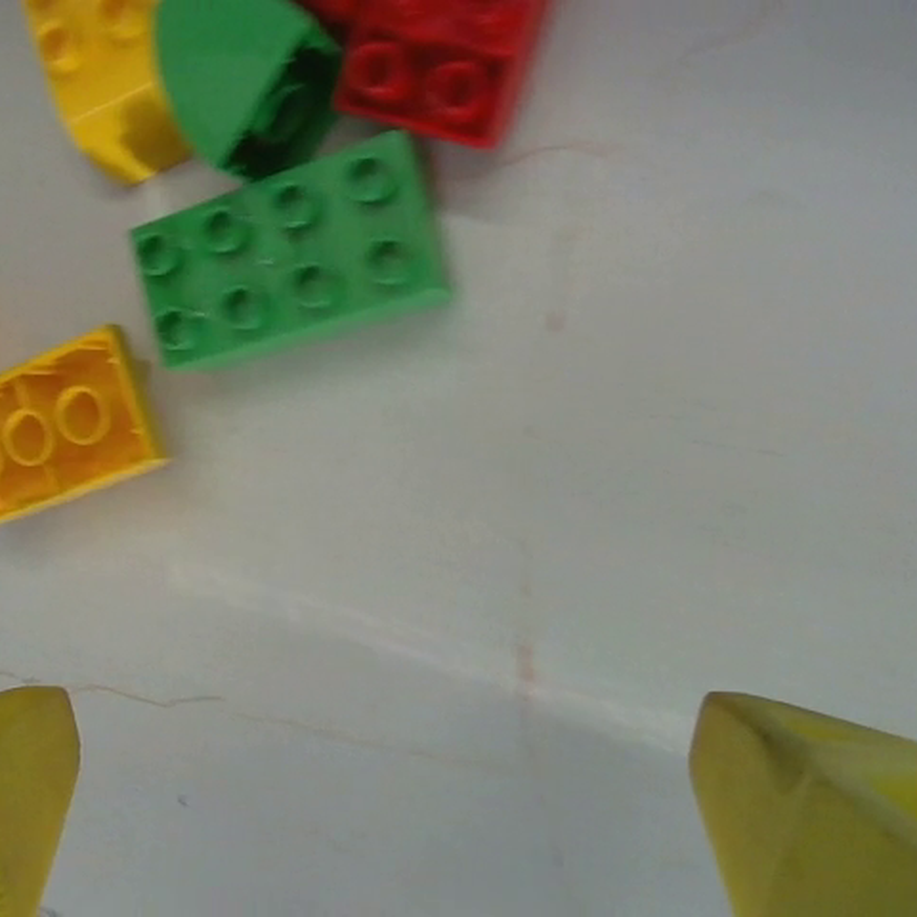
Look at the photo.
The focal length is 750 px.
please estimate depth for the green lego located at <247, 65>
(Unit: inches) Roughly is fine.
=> 5 in.
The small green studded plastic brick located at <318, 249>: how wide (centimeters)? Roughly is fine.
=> 3 cm.
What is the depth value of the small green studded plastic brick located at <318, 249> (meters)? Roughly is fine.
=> 0.15 m.
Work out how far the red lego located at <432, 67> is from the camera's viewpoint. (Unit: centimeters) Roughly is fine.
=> 14 cm.
